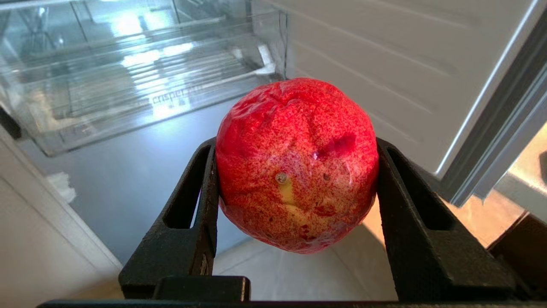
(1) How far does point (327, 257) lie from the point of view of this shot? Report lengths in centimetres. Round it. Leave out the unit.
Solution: 118
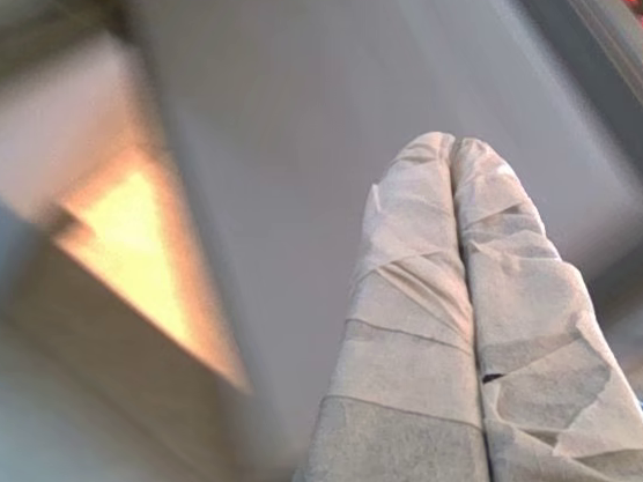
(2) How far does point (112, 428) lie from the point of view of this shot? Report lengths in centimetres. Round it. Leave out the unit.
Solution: 136
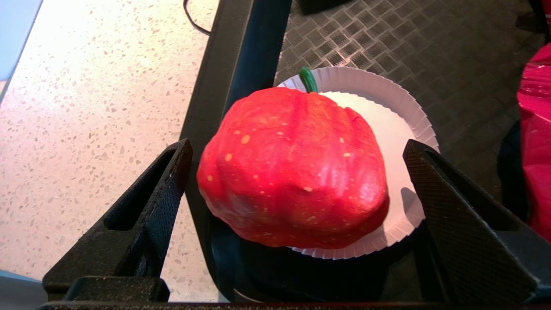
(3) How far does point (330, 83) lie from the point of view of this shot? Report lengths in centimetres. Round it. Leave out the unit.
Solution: 18
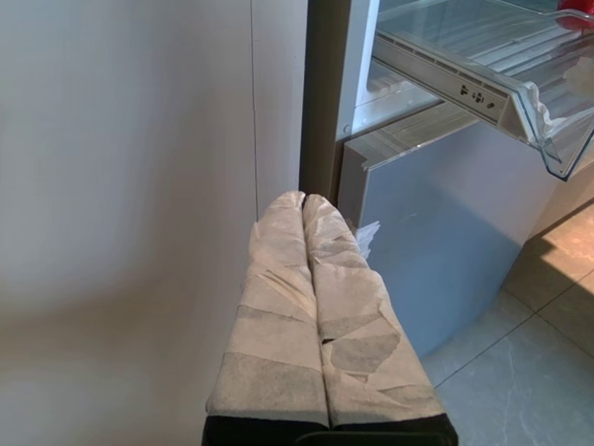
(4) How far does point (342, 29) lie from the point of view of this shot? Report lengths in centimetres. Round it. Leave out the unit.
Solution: 50
